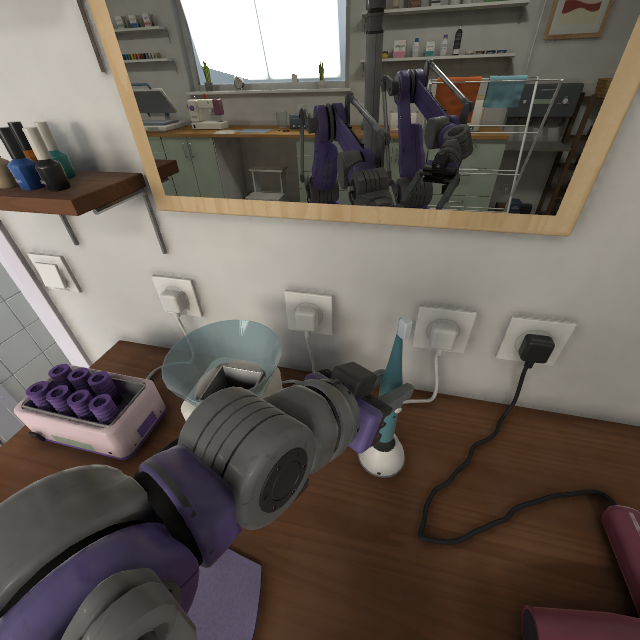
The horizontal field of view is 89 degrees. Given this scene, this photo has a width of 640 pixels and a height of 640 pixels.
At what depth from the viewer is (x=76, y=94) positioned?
0.443 meters

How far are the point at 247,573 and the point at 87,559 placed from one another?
33.8 centimetres

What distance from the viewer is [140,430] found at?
526 mm

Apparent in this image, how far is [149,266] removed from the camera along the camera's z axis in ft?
1.969

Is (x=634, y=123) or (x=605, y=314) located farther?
(x=605, y=314)

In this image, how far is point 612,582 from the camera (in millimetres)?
381

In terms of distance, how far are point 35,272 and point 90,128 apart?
1.291 ft

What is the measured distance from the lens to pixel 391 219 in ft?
1.377

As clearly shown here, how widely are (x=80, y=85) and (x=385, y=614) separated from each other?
75.5 centimetres

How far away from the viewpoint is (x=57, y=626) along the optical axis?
0.368ft

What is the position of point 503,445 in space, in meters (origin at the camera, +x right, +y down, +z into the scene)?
(0.293, 0.200, 0.521)

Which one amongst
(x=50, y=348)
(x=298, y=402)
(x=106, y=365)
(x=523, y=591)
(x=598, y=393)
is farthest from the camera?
(x=50, y=348)

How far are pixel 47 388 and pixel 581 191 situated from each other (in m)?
0.774

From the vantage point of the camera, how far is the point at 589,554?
40.3cm

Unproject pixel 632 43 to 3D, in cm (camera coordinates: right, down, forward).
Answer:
(26.7, -23.7, 28.0)

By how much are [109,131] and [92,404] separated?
396 millimetres

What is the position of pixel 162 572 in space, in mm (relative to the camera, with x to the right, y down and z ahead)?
(-69, 110, 143)

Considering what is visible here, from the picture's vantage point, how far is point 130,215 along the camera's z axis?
1.778 ft

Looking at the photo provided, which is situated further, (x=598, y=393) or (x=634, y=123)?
(x=598, y=393)

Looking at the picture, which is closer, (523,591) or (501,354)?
(523,591)

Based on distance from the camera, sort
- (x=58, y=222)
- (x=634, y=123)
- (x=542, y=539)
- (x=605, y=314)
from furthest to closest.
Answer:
(x=58, y=222) → (x=605, y=314) → (x=542, y=539) → (x=634, y=123)

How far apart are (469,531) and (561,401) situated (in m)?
0.284

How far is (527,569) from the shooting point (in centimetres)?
39.3
